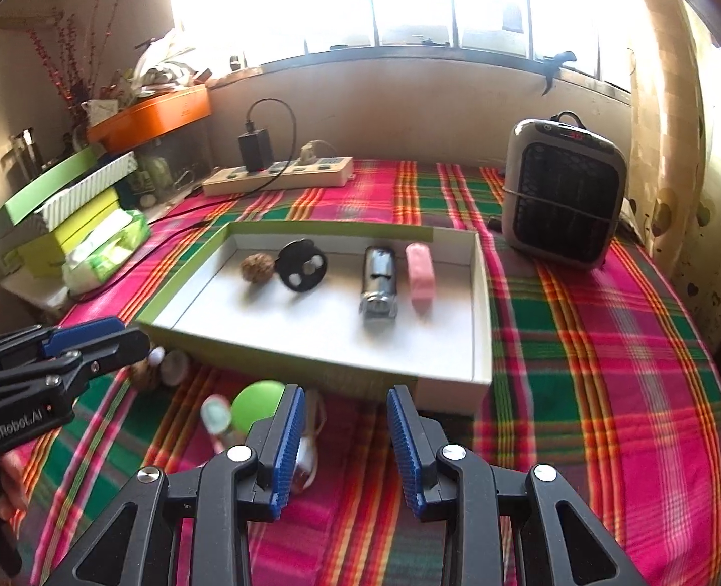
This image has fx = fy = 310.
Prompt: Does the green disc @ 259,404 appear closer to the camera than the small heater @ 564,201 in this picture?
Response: Yes

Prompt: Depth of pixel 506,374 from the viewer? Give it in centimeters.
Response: 17.8cm

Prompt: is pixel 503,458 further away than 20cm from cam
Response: No

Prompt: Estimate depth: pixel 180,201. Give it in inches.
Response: 19.4in

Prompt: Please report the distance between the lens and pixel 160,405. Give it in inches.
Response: 6.8in

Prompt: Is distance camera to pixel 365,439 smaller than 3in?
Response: No

